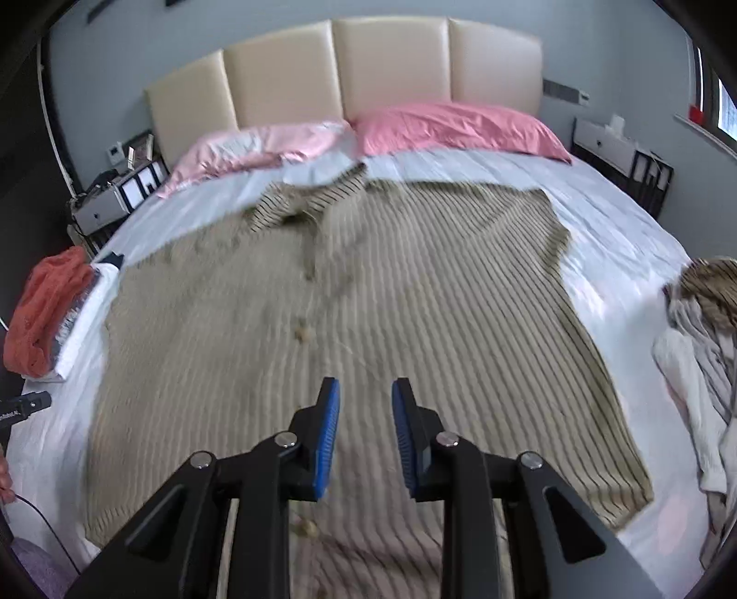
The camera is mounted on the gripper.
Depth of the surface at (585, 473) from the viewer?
The camera is 15.9 cm from the surface at (585, 473).
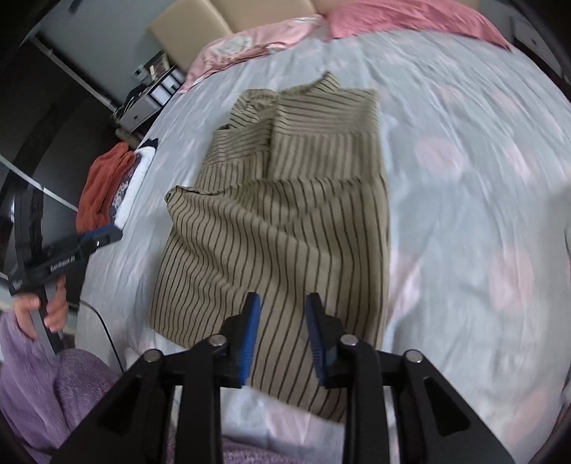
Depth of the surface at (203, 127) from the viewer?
The camera is 50.0 cm from the surface at (203, 127).
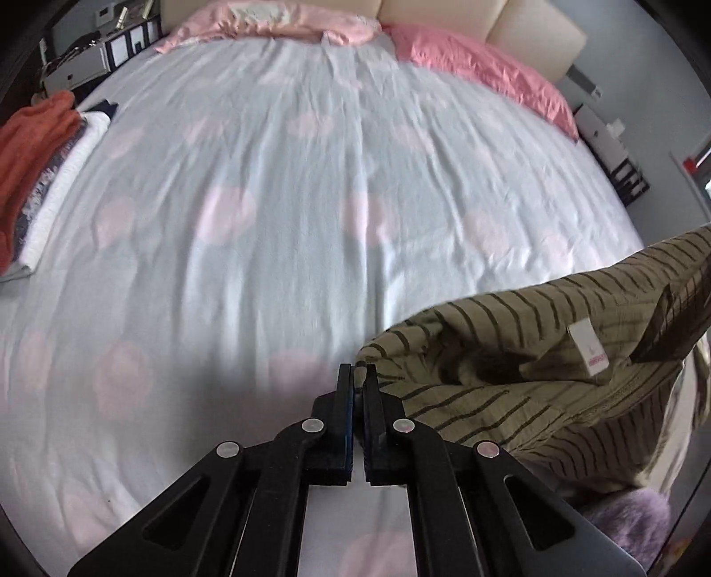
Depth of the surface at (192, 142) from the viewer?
The camera is 28.4 cm from the surface at (192, 142).
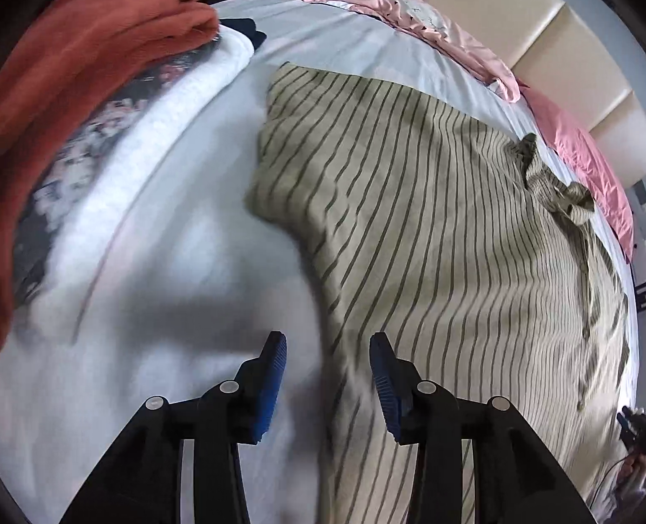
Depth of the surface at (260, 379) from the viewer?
The camera is 7.6 cm from the surface at (260, 379).
